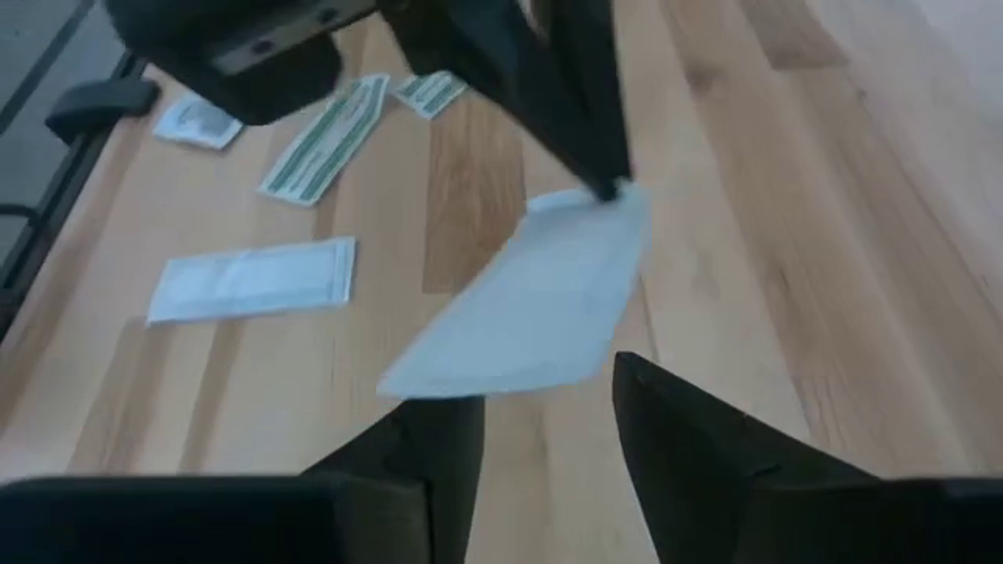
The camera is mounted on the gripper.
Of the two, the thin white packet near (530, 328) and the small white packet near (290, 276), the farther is the small white packet.
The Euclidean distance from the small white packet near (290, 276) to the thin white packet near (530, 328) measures 0.157 m.
